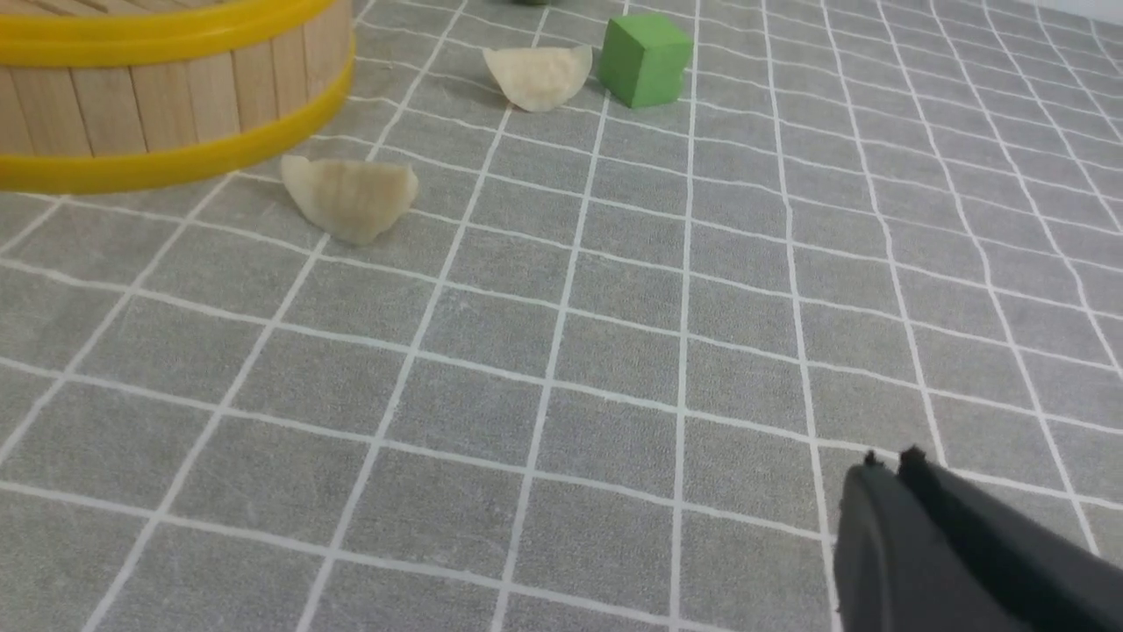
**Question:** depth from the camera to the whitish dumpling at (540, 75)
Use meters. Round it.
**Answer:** 0.43m

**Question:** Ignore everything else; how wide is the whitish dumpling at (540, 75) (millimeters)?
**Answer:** 34mm

